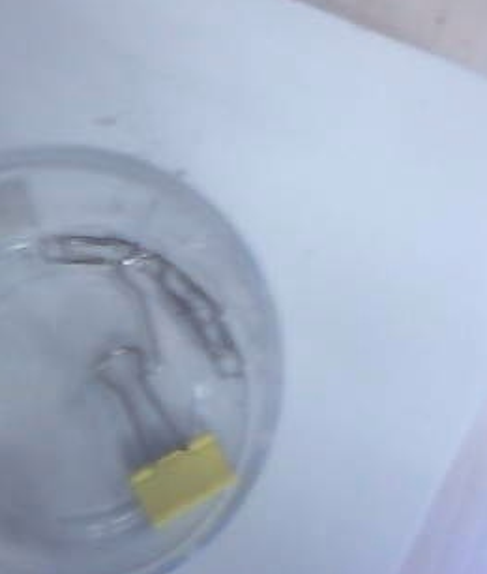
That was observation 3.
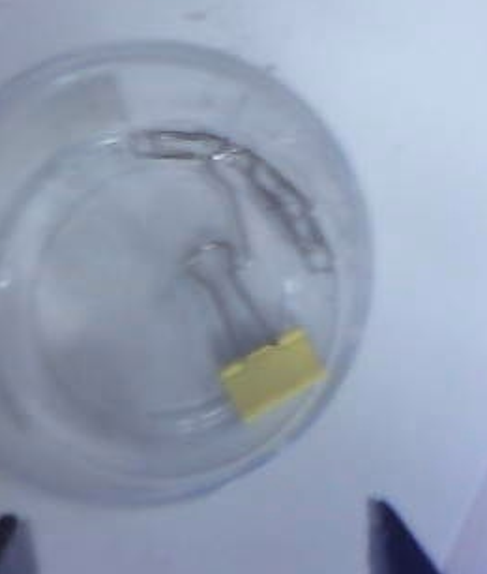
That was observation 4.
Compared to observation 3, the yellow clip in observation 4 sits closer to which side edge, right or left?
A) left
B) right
B
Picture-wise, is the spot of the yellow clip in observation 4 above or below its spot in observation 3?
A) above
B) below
A
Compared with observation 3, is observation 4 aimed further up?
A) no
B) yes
A
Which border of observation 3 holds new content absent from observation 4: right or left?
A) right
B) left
A
